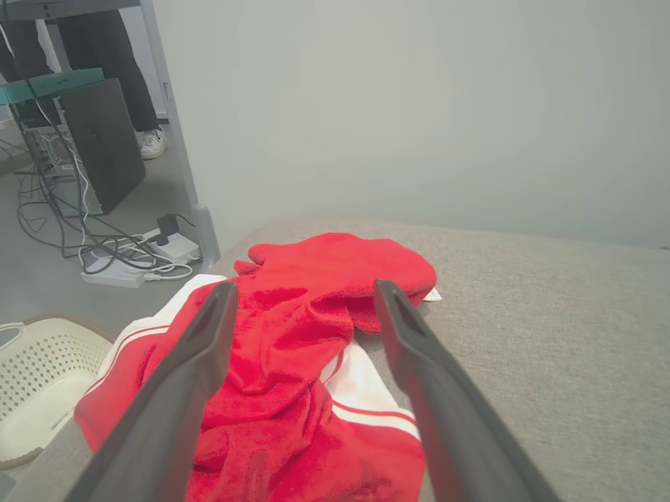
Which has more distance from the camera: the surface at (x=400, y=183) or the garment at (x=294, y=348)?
The surface at (x=400, y=183)
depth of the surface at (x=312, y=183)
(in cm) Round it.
About 73 cm
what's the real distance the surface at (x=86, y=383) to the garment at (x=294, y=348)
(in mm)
About 719 mm
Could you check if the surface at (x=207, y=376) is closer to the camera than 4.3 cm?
No
